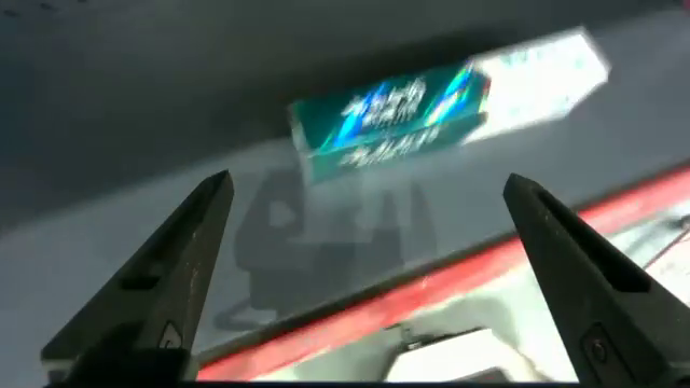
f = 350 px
Q: How far is the point at [294, 349] from me, looking through this camera?
A: 0.23 m.
Q: From where the camera is, is the point at [301, 298] the more distant one compared to the point at [261, 29]? (yes/no)
A: No.
Q: How much is the distance from the point at [495, 138] to the point at [294, 349]?
A: 0.22 m.
Q: What's the depth to the point at [155, 82]?
A: 0.29 m.
